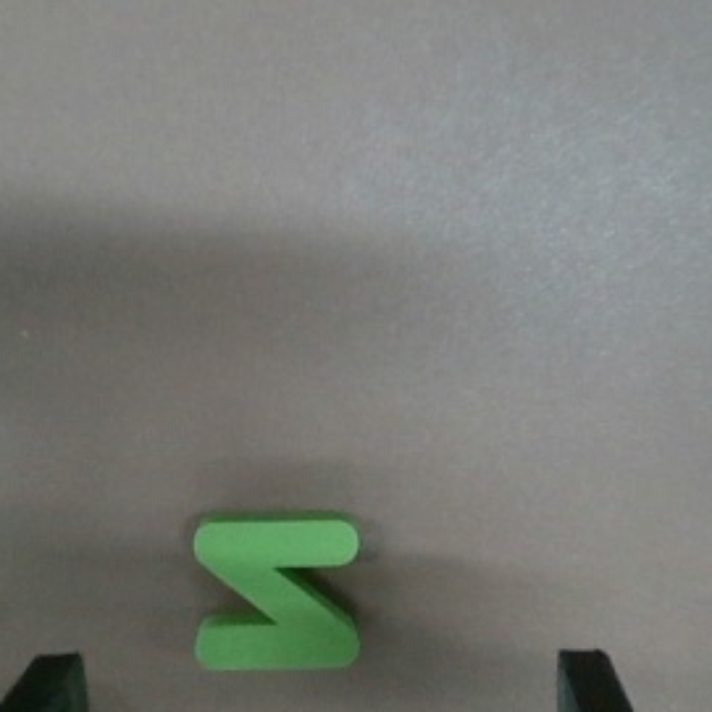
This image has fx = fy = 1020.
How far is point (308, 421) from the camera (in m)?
0.20
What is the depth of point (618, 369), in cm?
20.5
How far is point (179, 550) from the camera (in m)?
0.20
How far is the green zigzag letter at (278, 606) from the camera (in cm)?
19.9
